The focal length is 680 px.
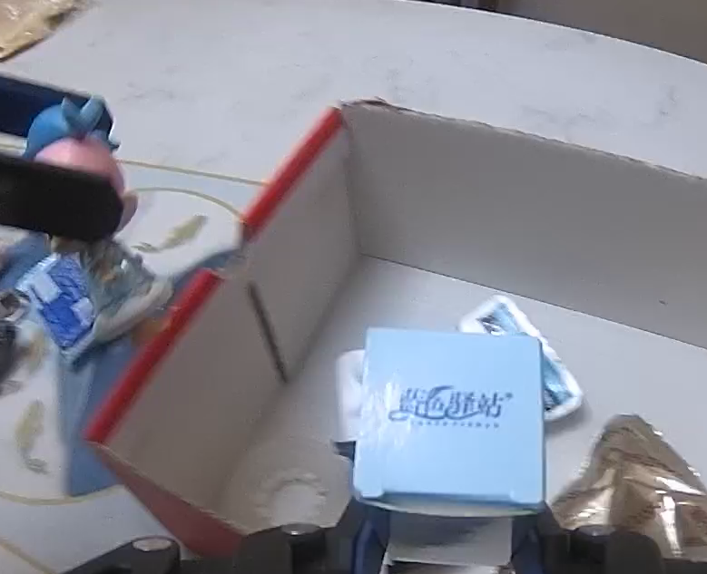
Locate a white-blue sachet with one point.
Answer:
(515, 321)

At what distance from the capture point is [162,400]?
0.859ft

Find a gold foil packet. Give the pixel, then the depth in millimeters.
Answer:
(647, 485), 255 millimeters

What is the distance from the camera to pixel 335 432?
32.7 centimetres

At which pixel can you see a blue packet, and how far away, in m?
[62,304], 0.393 m

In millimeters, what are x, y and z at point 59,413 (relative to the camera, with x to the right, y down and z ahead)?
(-168, 66, 350)

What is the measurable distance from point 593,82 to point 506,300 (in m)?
0.251

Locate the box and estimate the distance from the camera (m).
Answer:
(647, 231), 0.296 m

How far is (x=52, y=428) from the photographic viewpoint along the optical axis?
0.345 m

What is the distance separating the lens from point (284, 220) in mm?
301

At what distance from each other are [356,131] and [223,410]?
150 millimetres

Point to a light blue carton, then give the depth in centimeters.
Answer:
(452, 422), 10.2 centimeters

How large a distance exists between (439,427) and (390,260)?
0.954 ft

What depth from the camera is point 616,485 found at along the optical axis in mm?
265

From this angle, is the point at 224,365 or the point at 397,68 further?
the point at 397,68

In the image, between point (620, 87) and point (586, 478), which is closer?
point (586, 478)

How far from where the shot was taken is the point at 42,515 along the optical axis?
312mm

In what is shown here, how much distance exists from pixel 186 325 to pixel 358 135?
13.4cm

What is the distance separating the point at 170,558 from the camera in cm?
8.5

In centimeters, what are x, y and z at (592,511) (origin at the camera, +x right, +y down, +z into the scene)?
(10.1, 9.7, 26.6)

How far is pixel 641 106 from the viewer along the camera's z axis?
0.462m
